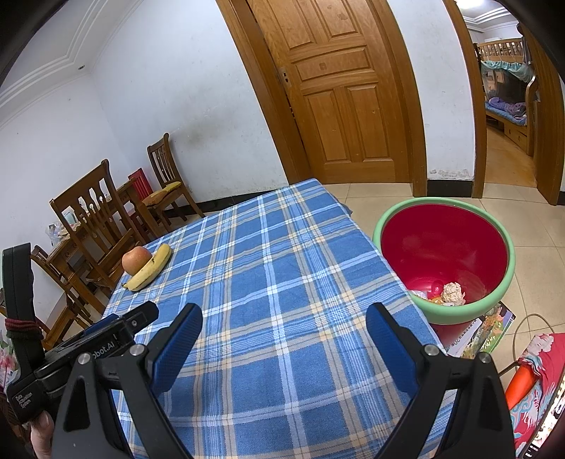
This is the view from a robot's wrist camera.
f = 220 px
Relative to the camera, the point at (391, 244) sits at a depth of 36.1 cm.
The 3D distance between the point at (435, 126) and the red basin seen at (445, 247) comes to 99.5 cm.
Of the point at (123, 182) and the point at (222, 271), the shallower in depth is the point at (222, 271).
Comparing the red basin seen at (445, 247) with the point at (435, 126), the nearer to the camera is the red basin seen at (445, 247).
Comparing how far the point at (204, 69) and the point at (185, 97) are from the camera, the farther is the point at (185, 97).
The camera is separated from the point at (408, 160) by 123.0 cm.
